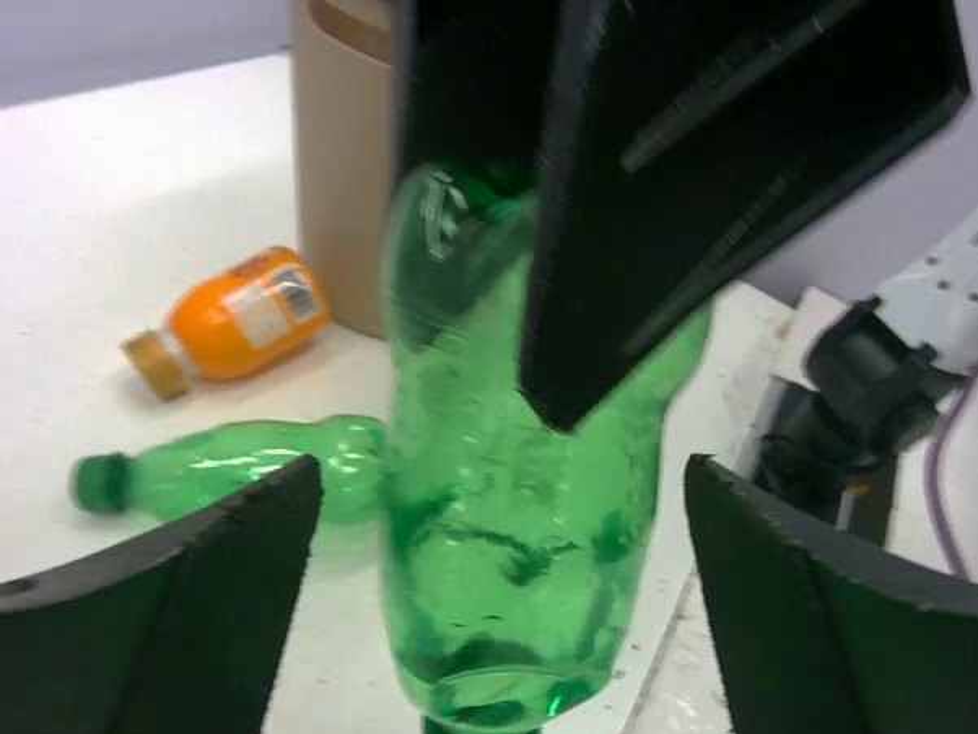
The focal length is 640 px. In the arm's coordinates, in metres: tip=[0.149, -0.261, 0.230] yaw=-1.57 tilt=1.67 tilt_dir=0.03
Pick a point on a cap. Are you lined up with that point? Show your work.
Cap: pixel (147, 350)
Going straight down, the gripper lands at: (496, 500)
Gap right in the image ≈ -0.184 m
Gap up in the image ≈ 0.204 m
Image right, in the arm's axes = (cos(yaw), sin(yaw)) = (cos(-1.57), sin(-1.57)) = (0.001, -1.000)
Image up, in the arm's axes = (-sin(yaw), cos(yaw)) = (1.000, 0.001)
Move = gap right × image right + gap up × image up = -0.184 × (0.001, -1.000) + 0.204 × (1.000, 0.001) = (0.204, 0.184) m
Target = tip + move = (0.149, -0.261) + (0.204, 0.184) = (0.353, -0.077) m
Length of the move = √(0.204² + 0.184²) = 0.275 m
Lined up (within 0.02 m)? 0.275 ≥ 0.02, so no
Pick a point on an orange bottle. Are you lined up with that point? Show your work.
Orange bottle: pixel (248, 316)
Going straight down, the gripper lands at: (496, 500)
Gap right in the image ≈ -0.133 m
Gap up in the image ≈ 0.229 m
Image right, in the arm's axes = (cos(yaw), sin(yaw)) = (cos(-1.57), sin(-1.57)) = (0.001, -1.000)
Image up, in the arm's axes = (-sin(yaw), cos(yaw)) = (1.000, 0.001)
Move = gap right × image right + gap up × image up = -0.133 × (0.001, -1.000) + 0.229 × (1.000, 0.001) = (0.229, 0.133) m
Target = tip + move = (0.149, -0.261) + (0.229, 0.133) = (0.378, -0.128) m
Length of the move = √(0.229² + 0.133²) = 0.265 m
Lined up (within 0.02 m)? 0.265 ≥ 0.02, so no
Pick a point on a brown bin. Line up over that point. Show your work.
Brown bin: pixel (342, 36)
Going straight down, the gripper lands at: (496, 500)
Gap right in the image ≈ -0.096 m
Gap up in the image ≈ 0.281 m
Image right, in the arm's axes = (cos(yaw), sin(yaw)) = (cos(-1.57), sin(-1.57)) = (0.001, -1.000)
Image up, in the arm's axes = (-sin(yaw), cos(yaw)) = (1.000, 0.001)
Move = gap right × image right + gap up × image up = -0.096 × (0.001, -1.000) + 0.281 × (1.000, 0.001) = (0.281, 0.096) m
Target = tip + move = (0.149, -0.261) + (0.281, 0.096) = (0.430, -0.165) m
Length of the move = √(0.281² + 0.096²) = 0.297 m
Lined up before moving (within 0.02 m)? 0.297 ≥ 0.02, so no
